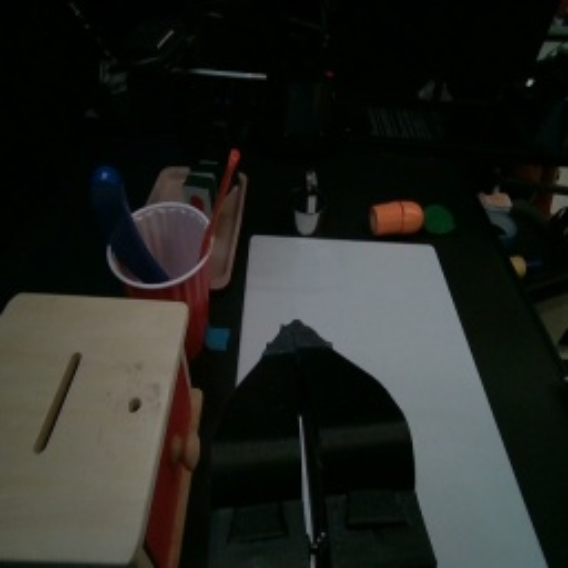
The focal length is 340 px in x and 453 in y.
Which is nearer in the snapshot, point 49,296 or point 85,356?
point 85,356

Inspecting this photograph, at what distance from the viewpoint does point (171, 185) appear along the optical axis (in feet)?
1.831

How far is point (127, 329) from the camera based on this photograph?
0.257 m

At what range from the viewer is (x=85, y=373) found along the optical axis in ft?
0.770

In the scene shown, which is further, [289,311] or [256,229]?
[256,229]

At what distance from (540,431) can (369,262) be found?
0.231 m

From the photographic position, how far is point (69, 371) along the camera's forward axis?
0.238 meters

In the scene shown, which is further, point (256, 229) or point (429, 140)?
point (429, 140)

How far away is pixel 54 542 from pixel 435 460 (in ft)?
0.982

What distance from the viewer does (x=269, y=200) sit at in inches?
21.28

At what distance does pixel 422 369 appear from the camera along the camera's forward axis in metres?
0.374

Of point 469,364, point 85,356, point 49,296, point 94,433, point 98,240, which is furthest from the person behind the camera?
point 98,240

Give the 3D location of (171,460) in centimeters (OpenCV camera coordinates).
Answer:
(-8.3, 9.4, 25.1)

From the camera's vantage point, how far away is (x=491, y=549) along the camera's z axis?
11.00 inches

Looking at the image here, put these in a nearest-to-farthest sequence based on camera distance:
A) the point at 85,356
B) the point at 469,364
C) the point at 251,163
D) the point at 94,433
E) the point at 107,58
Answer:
1. the point at 94,433
2. the point at 85,356
3. the point at 469,364
4. the point at 251,163
5. the point at 107,58

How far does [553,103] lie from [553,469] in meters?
0.566

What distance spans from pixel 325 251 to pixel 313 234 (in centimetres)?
3.6

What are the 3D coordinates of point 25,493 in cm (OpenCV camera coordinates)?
(-14.7, 8.6, 19.2)

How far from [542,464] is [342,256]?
10.75 inches

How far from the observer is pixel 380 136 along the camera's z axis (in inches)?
25.53

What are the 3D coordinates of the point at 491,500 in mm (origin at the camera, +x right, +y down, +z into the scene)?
(183, 140, 300)

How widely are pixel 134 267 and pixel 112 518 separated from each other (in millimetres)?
180

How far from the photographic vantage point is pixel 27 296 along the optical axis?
0.270m
